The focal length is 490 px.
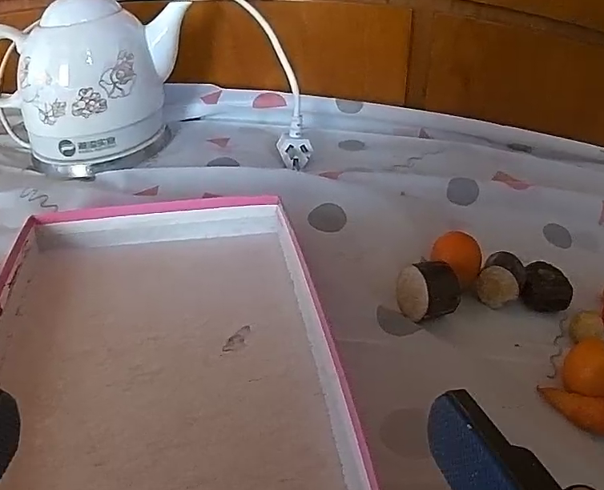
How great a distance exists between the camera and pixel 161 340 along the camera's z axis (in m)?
0.267

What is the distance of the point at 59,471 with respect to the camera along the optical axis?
190mm

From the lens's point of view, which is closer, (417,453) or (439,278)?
(417,453)

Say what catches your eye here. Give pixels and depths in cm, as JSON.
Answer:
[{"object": "kettle", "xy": [91, 85], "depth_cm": 39.2}, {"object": "pink tray", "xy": [174, 435], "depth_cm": 21.7}]

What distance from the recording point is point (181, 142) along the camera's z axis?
0.495m

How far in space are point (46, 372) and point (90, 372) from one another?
2.6cm

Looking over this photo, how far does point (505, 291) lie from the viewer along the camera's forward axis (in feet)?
1.011

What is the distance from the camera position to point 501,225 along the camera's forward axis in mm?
408

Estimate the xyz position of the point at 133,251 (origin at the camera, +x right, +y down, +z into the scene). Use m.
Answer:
(-0.118, 0.005, 0.332)

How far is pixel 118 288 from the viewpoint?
0.300 meters

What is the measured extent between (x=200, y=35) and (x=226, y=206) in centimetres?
29.1

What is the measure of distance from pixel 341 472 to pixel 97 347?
151 millimetres

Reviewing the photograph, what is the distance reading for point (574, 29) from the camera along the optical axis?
477 mm

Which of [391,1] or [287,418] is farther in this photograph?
[391,1]

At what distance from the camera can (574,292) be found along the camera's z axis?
0.343 m

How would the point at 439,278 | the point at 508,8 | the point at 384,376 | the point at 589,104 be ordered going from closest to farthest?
the point at 384,376 → the point at 439,278 → the point at 508,8 → the point at 589,104

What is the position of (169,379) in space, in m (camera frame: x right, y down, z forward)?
(-0.068, 0.071, 0.245)

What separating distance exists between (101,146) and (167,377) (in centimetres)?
27.0
